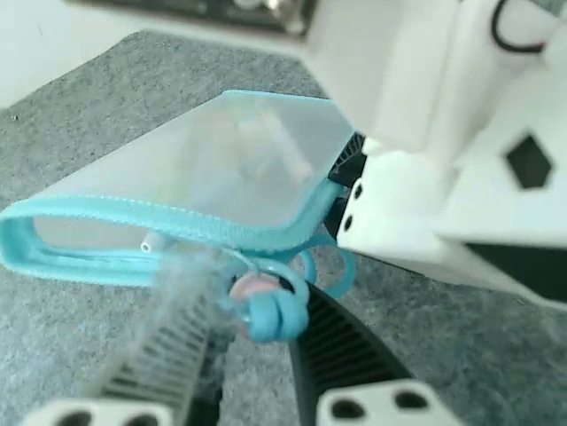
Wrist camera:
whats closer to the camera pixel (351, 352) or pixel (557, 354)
Pixel (351, 352).
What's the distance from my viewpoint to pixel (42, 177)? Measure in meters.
Depth: 0.355m.
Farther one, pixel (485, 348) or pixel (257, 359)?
Pixel (257, 359) is the farther one.
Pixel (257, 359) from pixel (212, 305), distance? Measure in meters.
Straight line: 0.155m.
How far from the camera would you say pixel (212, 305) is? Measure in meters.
About 0.102m from the camera.
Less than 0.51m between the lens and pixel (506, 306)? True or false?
true
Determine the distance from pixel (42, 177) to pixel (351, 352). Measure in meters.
It's about 0.354m.
